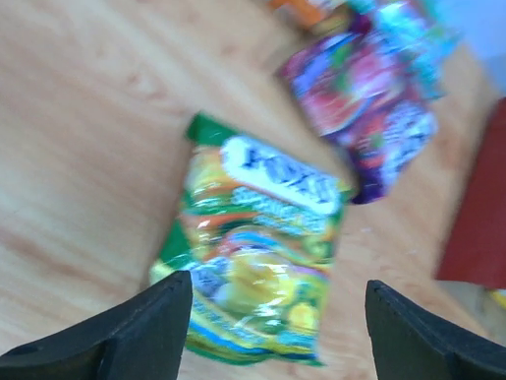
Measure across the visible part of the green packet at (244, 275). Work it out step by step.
Real span ≈ 14.5 cm
Edges: (222, 361), (277, 150)
Span in pixels = sqrt((277 - 222)^2 + (361 - 150)^2) = 218 px
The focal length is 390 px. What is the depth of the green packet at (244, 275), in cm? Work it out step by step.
Distance = focal length * real span / span in pixels = 390 * 14.5 / 218 = 25.9 cm
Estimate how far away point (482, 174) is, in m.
0.435
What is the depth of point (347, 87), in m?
0.303
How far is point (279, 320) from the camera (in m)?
0.256
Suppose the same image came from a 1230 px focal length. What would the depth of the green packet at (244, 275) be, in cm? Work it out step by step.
Distance = focal length * real span / span in pixels = 1230 * 14.5 / 218 = 81.8 cm
